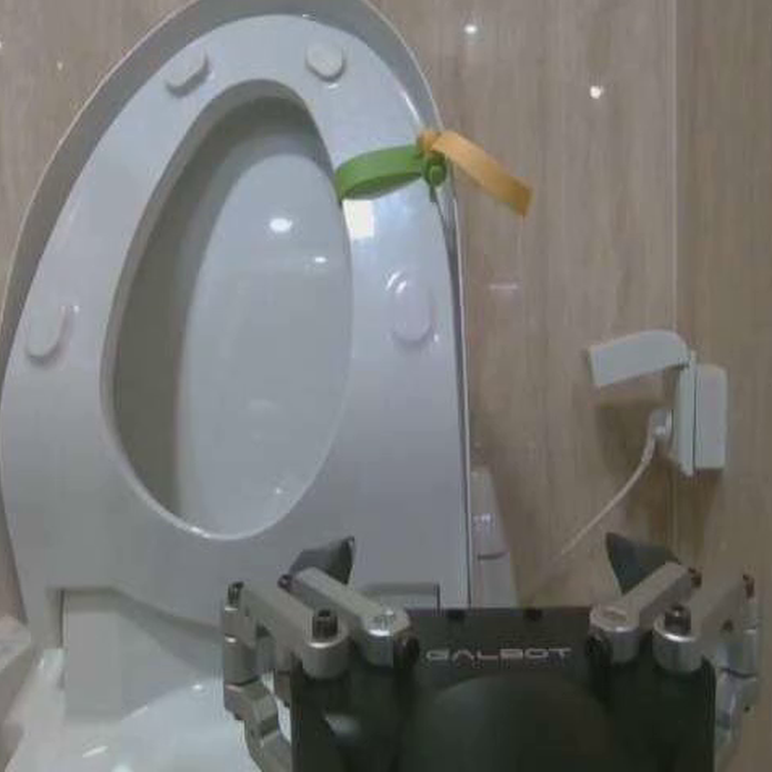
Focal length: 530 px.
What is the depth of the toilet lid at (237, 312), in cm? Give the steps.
Real size ≈ 38.0 cm
Edges: (3, 325), (456, 301)
Size in the image = √((456 - 3)² + (325 - 301)²) = 454 px
Distance from the camera = focal length × real size / size in the image = 530 × 38.0 / 454 = 44.4 cm
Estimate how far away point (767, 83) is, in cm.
54.1
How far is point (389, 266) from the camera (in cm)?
41.6
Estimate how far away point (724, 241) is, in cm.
61.9
